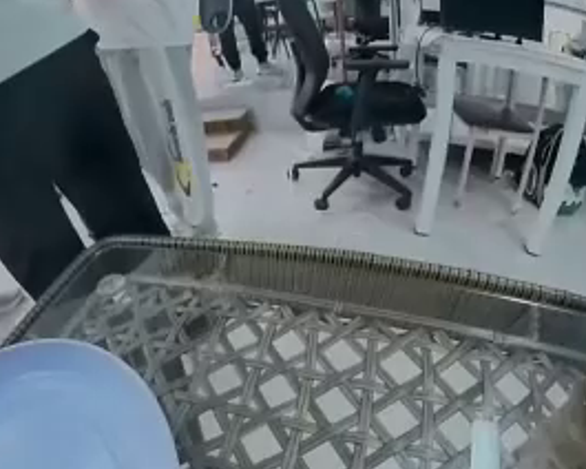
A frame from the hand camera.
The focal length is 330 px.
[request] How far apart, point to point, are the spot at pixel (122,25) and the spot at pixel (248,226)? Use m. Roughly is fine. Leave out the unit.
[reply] 1.0
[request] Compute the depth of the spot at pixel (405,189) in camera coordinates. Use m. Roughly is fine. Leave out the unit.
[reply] 1.7
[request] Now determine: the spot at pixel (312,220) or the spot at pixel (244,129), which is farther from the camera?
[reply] spot at pixel (244,129)
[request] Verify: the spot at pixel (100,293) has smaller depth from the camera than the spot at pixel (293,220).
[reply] Yes.
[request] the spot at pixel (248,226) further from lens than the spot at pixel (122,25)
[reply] Yes.
